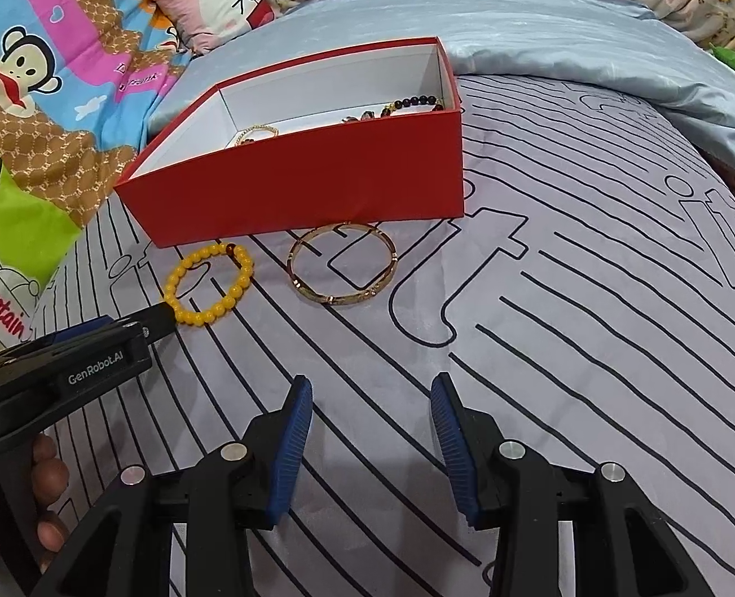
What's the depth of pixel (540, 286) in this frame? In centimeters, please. 15.3
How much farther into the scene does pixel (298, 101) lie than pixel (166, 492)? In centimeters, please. 24.1
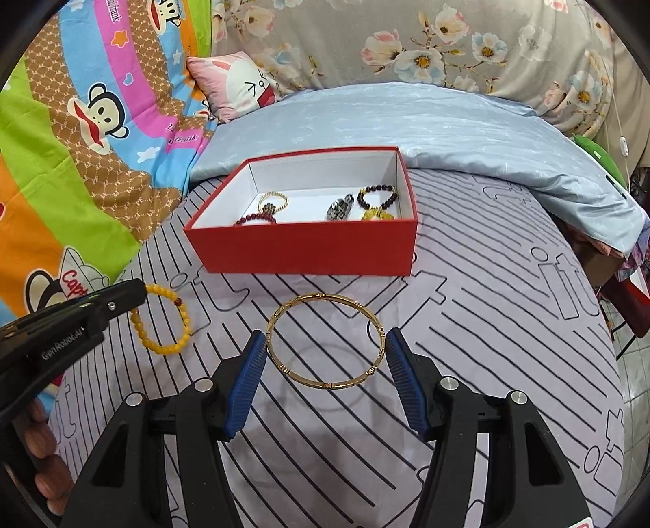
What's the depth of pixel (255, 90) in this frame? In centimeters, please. 81.0
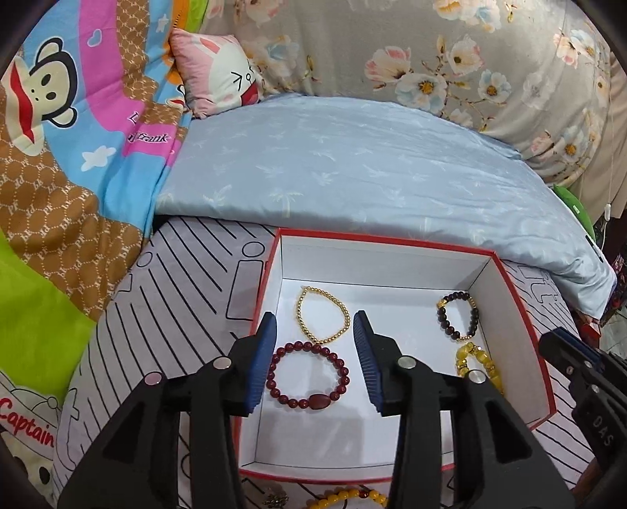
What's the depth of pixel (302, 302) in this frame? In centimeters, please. 22.5
